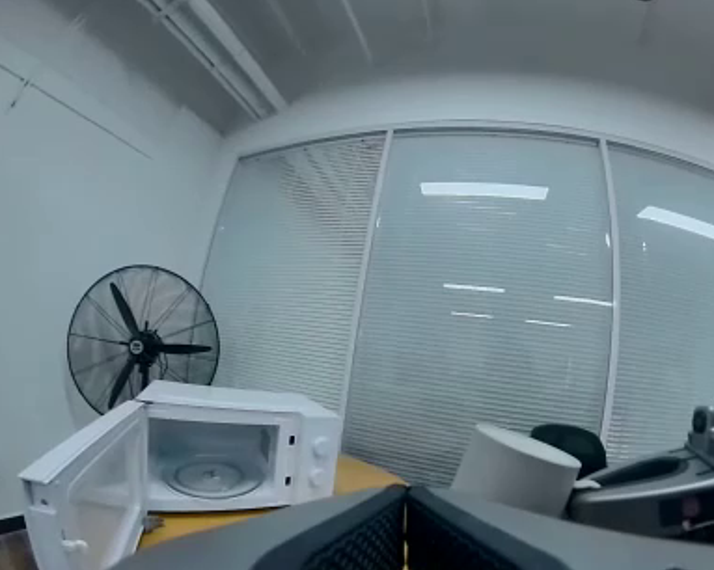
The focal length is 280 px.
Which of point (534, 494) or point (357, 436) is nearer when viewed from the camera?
point (534, 494)

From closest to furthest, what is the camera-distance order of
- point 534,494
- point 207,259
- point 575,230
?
point 534,494 < point 575,230 < point 207,259

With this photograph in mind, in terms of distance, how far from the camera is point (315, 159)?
167.9 cm

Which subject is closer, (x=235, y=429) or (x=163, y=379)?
(x=235, y=429)

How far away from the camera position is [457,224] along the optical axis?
1216 millimetres

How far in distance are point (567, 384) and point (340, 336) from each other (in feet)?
3.22

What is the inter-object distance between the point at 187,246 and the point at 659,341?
2565 millimetres

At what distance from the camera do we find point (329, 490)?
56.4 centimetres

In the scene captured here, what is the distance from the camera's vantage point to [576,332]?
0.89 m

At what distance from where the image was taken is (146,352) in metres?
1.20

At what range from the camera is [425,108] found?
1505 millimetres

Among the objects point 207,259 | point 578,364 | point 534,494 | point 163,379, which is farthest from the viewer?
point 207,259

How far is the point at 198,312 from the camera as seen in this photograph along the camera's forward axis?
4.422 feet

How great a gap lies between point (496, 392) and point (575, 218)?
2.747 ft

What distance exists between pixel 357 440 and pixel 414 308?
62.5cm

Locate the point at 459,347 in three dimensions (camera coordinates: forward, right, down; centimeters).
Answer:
(104.6, 40.6, 24.0)

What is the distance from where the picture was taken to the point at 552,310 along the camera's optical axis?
0.95 meters

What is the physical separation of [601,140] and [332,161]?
4.636 ft

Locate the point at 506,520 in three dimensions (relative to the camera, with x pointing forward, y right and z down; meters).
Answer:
(0.053, 0.040, 0.064)

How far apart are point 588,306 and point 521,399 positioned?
47.4cm

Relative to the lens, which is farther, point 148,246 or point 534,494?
point 148,246

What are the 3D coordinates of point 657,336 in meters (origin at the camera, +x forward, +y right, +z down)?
(0.751, 1.199, 0.135)

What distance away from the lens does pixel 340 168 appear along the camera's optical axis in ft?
5.18
